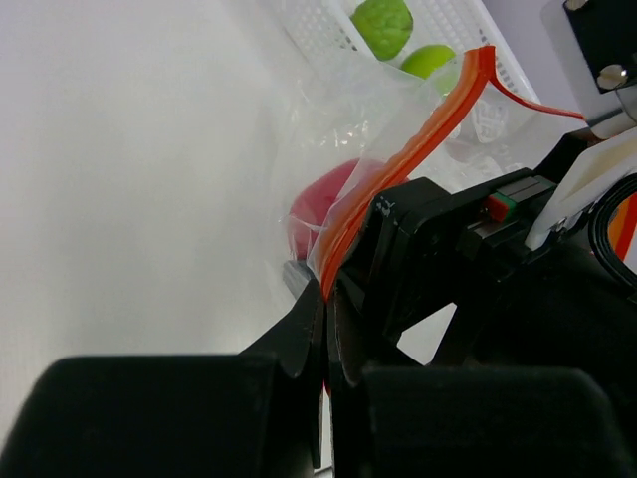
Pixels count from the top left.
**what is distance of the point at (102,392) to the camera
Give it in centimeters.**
3.2 cm

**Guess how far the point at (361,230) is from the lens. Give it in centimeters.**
11.7 cm

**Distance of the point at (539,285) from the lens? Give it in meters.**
0.123 m

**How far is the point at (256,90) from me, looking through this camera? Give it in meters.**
0.418 m

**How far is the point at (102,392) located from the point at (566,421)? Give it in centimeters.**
3.8 cm

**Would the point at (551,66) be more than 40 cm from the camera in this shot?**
Yes

